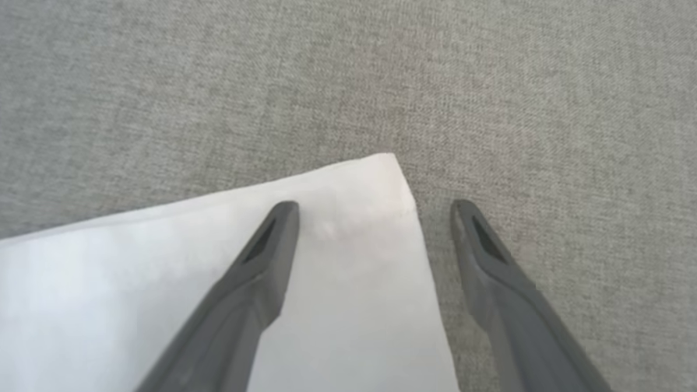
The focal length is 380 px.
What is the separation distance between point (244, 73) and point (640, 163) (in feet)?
0.402

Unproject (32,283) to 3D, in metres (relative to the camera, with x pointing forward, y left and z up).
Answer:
(0.099, 0.076, -0.021)

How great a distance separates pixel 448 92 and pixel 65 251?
0.359ft

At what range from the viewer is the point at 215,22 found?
0.377 feet

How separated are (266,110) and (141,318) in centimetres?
6.1

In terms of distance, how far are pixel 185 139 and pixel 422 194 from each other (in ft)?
0.217

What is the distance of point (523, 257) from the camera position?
0.337ft

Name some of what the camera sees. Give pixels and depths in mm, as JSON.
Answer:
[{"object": "white sleeve", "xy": [323, 327], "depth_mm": 100}]

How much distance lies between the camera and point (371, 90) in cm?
11.1

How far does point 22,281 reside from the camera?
0.099m

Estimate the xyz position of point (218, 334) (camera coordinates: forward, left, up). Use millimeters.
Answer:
(72, 23, -25)

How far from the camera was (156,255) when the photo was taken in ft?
0.329

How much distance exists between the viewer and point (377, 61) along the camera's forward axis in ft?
0.372

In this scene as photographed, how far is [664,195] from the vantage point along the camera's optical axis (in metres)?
0.107

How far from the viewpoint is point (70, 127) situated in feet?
0.352
